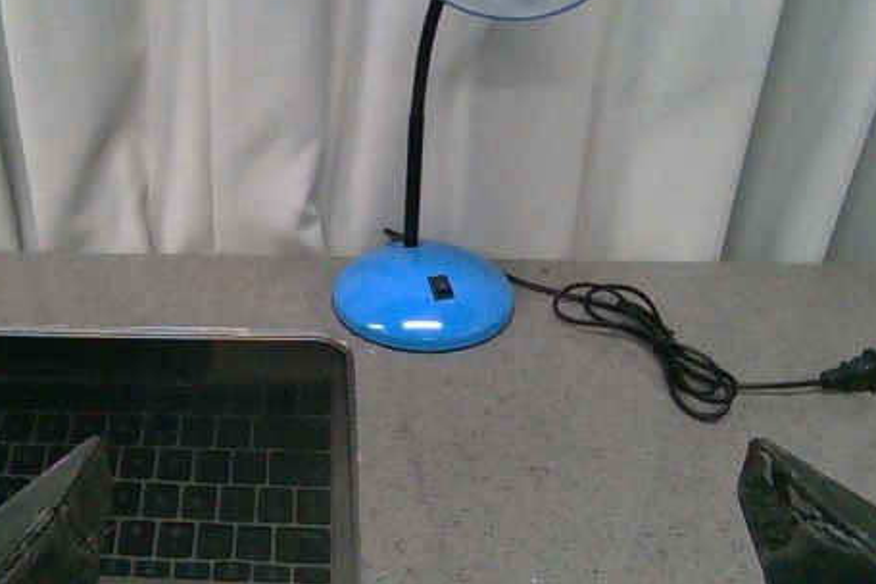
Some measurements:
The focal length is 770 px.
**Question:** Operator question: is the laptop near (60,471) on the right of the gripper?
**Answer:** no

